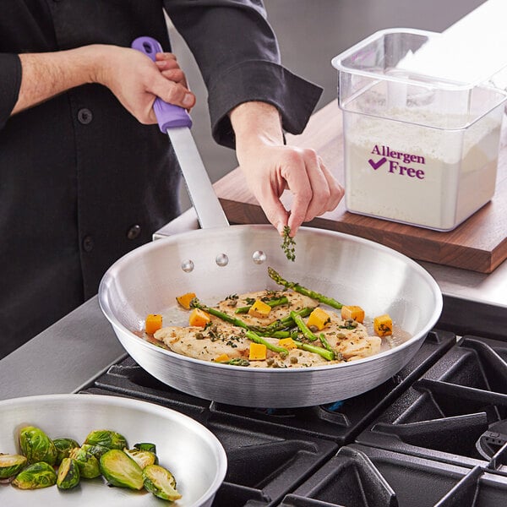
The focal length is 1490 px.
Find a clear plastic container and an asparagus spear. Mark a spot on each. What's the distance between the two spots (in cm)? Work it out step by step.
Clear plastic container: pixel (415, 133), depth ≈ 147.1 cm
Asparagus spear: pixel (303, 290), depth ≈ 140.1 cm
Gap across the image ≈ 19.1 cm
Depth gap = 147.1 - 140.1 = 7.0 cm
Total distance = √(gap across the image² + depth gap²) = √(19.1² + 7.0²) = 20.3 cm
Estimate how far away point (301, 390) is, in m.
1.209
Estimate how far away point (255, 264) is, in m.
1.462
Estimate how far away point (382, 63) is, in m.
1.582
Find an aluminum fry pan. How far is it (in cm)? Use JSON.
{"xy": [248, 273], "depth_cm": 146.0}
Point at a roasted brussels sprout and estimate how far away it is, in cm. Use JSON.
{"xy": [35, 477], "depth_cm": 115.6}
